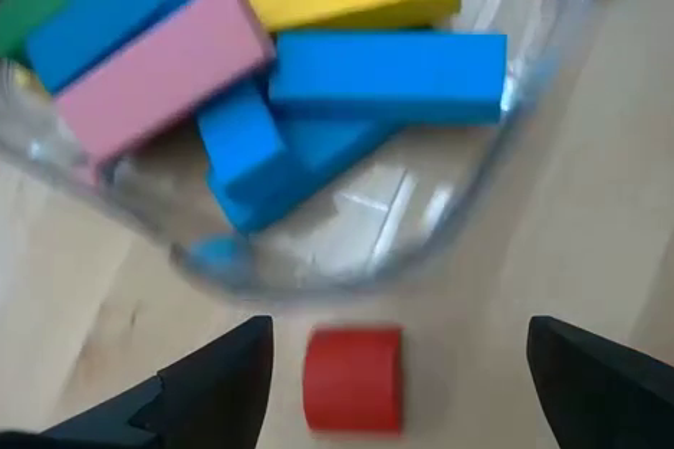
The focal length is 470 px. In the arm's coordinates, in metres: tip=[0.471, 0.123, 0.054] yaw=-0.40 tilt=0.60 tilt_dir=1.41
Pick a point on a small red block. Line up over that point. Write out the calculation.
Small red block: pixel (352, 377)
Where the gripper would land: (410, 354)
Offset right in the image: about -0.017 m
Offset up in the image: about -0.007 m
Image right, in the arm's axes = (cos(yaw), sin(yaw)) = (cos(-0.40), sin(-0.40)) = (0.921, -0.389)
Image up, in the arm's axes = (-sin(yaw), cos(yaw)) = (0.389, 0.921)
Move = offset right * image right + offset up * image up = -0.017 * (0.921, -0.389) + (-0.007) * (0.389, 0.921) = (-0.018, 0.000) m
New position = tip + move = (0.471, 0.123) + (-0.018, 0.000) = (0.453, 0.123) m
Length of the move = sqrt((-0.018)^2 + 0.000^2) = 0.018 m
Lined up to begin with (within 0.02 m)? 0.018 < 0.02, so yes
